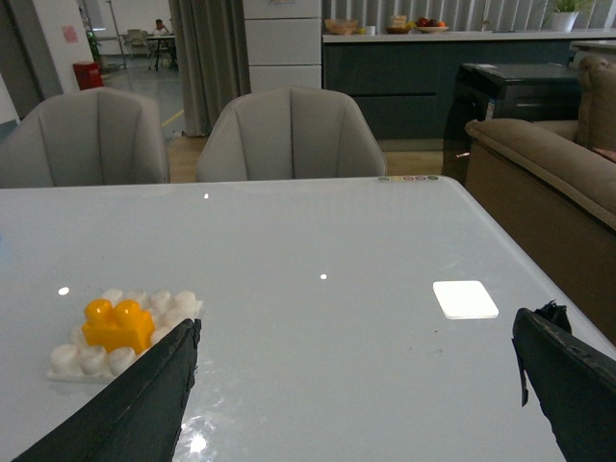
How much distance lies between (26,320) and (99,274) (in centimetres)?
11.3

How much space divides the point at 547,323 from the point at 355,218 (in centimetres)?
63.6

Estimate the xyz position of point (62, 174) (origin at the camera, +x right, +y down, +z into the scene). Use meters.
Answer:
(-0.684, -0.169, 1.053)

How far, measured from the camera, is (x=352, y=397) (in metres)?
0.388

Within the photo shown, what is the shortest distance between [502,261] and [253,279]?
38.3 centimetres

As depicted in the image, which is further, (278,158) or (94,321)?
(278,158)

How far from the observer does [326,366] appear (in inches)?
16.66

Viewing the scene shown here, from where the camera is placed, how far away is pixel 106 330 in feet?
1.334

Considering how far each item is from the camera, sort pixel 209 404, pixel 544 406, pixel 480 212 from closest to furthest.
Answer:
pixel 544 406 → pixel 209 404 → pixel 480 212

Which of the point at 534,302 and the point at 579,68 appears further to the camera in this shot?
the point at 579,68

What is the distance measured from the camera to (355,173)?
0.946 m

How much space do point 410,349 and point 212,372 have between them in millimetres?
224

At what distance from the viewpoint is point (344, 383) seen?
0.403 meters

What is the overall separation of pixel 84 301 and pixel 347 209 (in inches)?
18.70

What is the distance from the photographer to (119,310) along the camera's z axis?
41.5cm

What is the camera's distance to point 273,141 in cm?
99.8

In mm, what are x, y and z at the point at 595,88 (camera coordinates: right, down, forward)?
(1107, -571, 1468)

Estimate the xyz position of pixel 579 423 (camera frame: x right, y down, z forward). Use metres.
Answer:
(0.056, 0.039, 0.078)

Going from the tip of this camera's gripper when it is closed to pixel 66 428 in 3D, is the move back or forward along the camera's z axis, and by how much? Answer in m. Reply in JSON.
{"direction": "back", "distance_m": 0.036}

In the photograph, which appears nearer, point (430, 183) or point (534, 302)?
point (534, 302)

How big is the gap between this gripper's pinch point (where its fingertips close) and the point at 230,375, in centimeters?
35.1

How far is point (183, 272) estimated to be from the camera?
583 mm

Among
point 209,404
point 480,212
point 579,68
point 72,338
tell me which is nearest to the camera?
point 209,404

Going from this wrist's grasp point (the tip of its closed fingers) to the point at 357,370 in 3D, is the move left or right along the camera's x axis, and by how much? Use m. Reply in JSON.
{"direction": "right", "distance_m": 0.045}

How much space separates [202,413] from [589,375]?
1.212 ft

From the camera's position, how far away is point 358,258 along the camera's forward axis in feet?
1.993

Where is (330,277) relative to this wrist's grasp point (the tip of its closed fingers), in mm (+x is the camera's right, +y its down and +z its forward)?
(24, 40, 465)
